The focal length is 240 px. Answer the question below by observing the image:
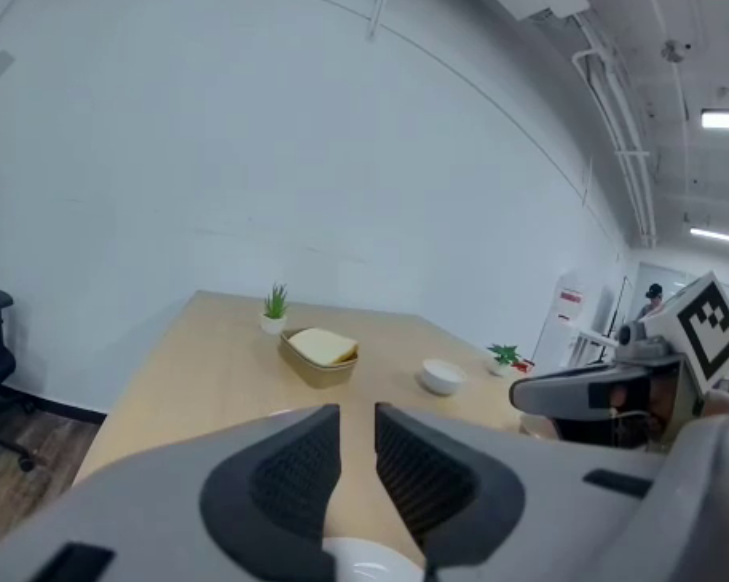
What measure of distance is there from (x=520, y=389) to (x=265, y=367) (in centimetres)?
42.0

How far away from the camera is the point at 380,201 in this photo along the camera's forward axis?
1.043 metres

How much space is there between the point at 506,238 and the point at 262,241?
4.913 ft

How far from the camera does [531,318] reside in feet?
6.268

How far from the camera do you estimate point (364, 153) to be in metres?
0.959

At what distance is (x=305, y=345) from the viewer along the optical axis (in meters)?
0.472

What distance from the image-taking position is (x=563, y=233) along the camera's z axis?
6.271ft

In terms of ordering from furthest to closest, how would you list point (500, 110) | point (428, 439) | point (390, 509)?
point (500, 110) → point (390, 509) → point (428, 439)

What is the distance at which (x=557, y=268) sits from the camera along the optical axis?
1974 millimetres

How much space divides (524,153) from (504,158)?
0.272 meters

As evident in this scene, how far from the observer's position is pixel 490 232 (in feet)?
4.602

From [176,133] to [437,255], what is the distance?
1292 mm

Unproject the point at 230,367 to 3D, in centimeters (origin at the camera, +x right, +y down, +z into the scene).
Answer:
(-24.7, 14.3, 39.7)

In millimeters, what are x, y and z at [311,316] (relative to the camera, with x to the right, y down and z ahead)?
(-181, 89, 815)

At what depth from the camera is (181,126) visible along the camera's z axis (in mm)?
637

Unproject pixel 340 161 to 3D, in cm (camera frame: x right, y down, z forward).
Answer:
(-9.6, -53.8, 92.6)

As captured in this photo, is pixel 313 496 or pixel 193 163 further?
pixel 193 163

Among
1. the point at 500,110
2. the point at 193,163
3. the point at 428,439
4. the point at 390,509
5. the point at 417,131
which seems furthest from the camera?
the point at 500,110

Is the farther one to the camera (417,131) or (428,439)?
(417,131)

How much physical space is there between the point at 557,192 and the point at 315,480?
257.0cm

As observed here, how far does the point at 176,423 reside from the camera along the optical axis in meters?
0.234

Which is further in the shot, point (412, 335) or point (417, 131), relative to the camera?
point (417, 131)

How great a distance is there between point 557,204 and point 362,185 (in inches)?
75.19
